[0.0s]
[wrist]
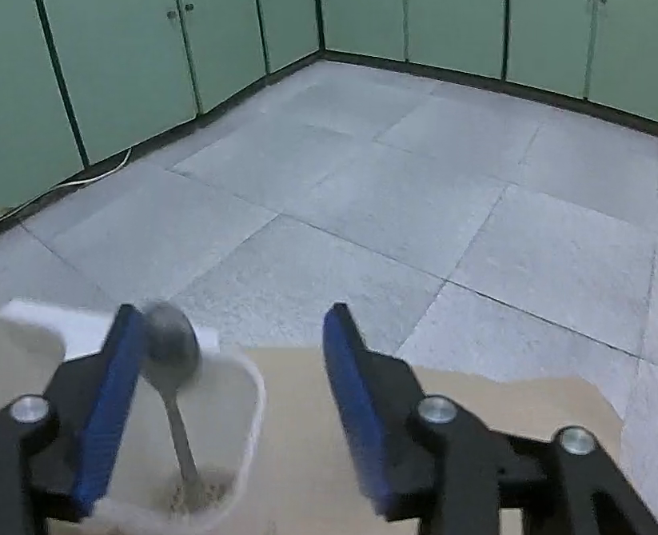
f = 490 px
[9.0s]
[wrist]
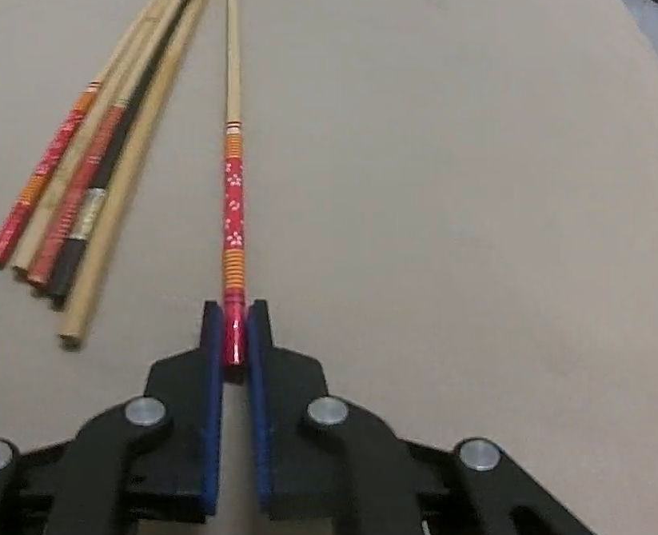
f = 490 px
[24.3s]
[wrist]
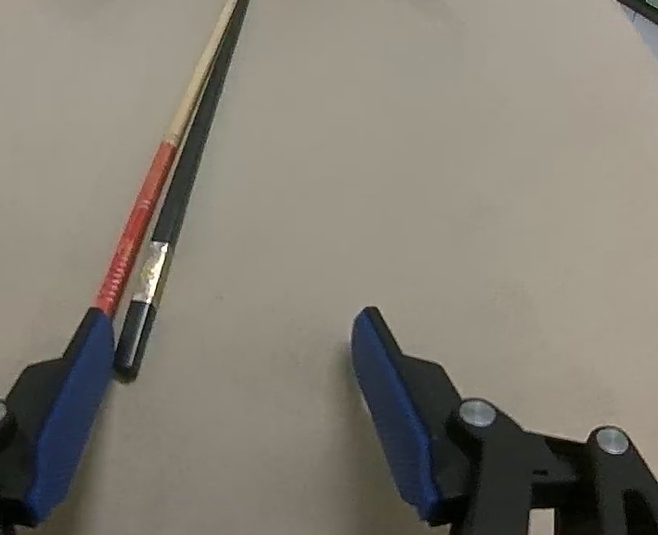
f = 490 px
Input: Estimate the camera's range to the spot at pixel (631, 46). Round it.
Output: Maybe 0.3 m.
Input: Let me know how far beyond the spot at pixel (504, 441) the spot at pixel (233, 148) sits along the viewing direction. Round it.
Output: The spot at pixel (233, 148) sits 0.1 m further back.
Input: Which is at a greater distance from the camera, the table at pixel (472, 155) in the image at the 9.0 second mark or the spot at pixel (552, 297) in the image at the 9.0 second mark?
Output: That's the table at pixel (472, 155) in the image at the 9.0 second mark.
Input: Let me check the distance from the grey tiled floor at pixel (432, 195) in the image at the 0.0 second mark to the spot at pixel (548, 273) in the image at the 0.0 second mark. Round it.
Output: I'd say 0.4 m.
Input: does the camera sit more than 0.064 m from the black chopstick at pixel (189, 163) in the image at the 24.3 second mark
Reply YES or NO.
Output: YES
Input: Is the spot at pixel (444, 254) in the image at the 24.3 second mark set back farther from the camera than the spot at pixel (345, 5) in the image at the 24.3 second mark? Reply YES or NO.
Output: NO
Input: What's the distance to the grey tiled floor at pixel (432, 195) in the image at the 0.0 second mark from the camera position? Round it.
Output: The camera is 1.4 m from the grey tiled floor at pixel (432, 195) in the image at the 0.0 second mark.
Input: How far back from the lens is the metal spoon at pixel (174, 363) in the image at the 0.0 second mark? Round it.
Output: Close to 0.2 m.
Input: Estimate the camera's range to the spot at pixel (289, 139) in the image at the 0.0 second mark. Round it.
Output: The spot at pixel (289, 139) in the image at the 0.0 second mark sits about 1.7 m away.
